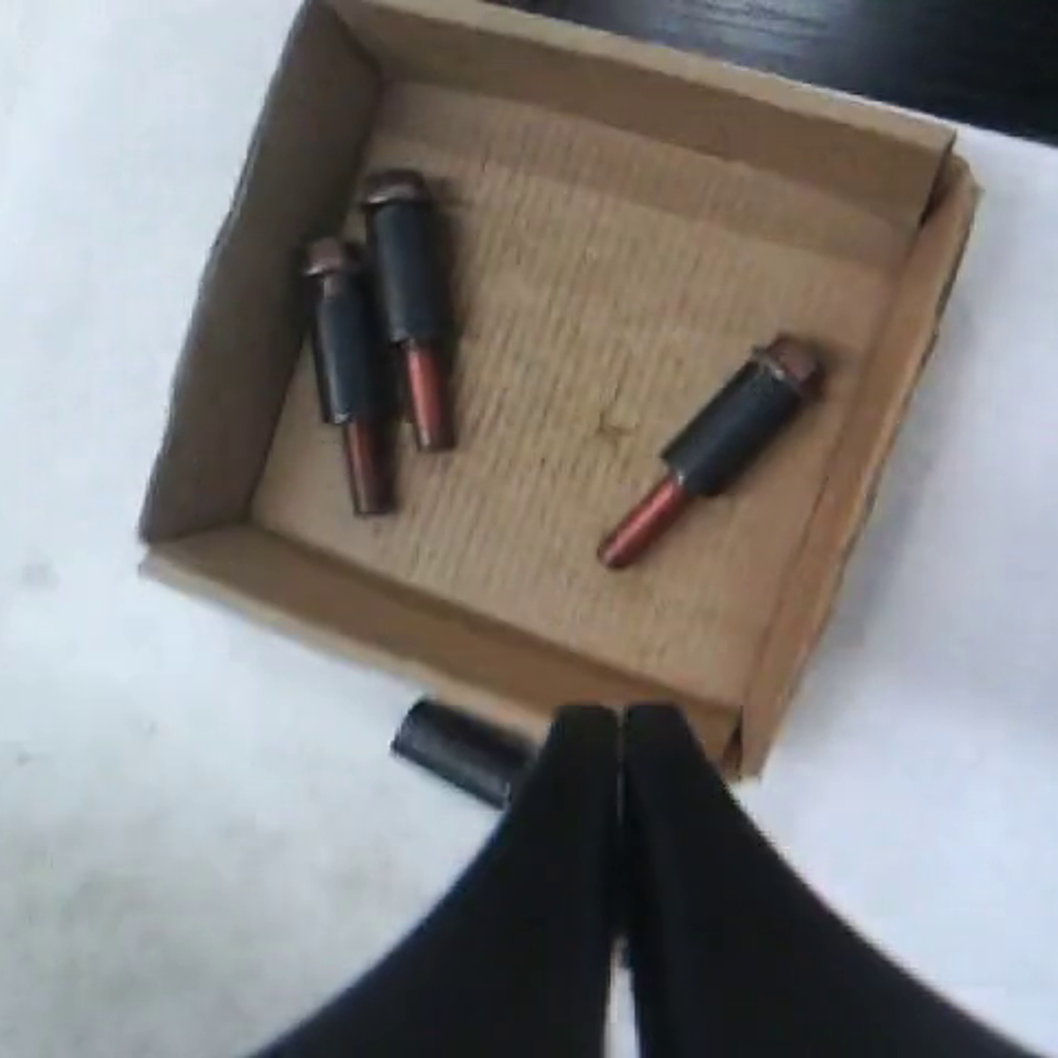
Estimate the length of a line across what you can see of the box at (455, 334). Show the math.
True span ≈ 16.8 cm
Edges: (213, 254), (876, 475)
Apparent span = sqrt((876 - 213)^2 + (475 - 254)^2) = 699 px
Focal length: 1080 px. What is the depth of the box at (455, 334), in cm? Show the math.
Distance from the camera = focal length * true span / apparent span = 1080 * 16.8 / 699 = 26.0 cm
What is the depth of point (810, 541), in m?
0.269
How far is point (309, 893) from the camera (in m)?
0.306
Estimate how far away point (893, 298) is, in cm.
27.1
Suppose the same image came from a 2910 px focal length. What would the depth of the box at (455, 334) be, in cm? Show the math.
Distance from the camera = focal length * true span / apparent span = 2910 * 16.8 / 699 = 69.9 cm
